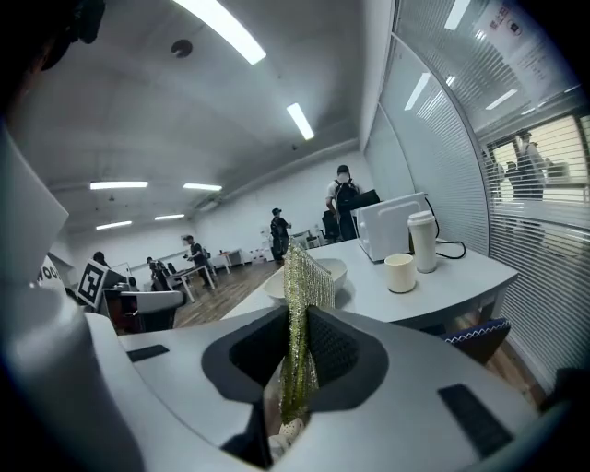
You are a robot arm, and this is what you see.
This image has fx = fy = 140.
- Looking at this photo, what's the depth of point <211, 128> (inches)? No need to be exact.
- 92in.
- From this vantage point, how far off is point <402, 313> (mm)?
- 269mm.
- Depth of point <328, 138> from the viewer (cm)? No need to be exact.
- 357cm.
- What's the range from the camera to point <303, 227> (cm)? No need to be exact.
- 444cm.
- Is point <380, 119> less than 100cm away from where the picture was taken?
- No.
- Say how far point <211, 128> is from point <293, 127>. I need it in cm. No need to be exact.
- 214cm.
